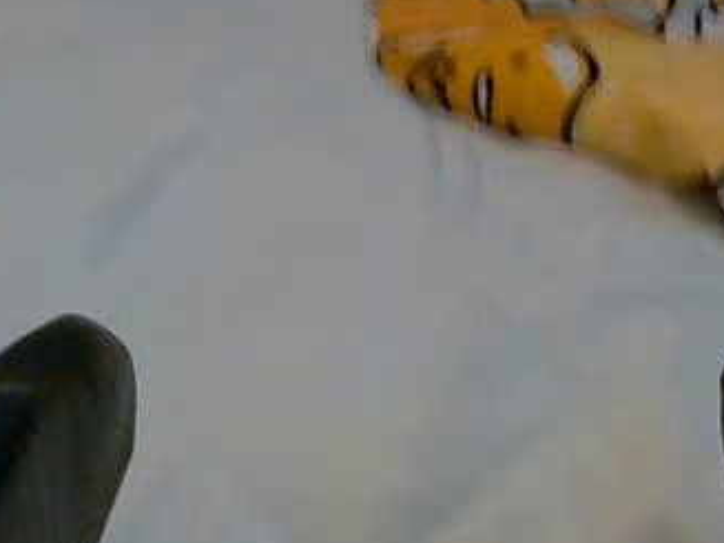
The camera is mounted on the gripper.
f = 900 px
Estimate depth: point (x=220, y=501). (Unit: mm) 262 mm
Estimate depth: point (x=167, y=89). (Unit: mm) 436 mm
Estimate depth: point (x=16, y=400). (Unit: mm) 76 mm
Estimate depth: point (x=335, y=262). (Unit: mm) 339 mm
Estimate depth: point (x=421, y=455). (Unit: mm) 278 mm
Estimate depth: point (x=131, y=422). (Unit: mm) 105 mm
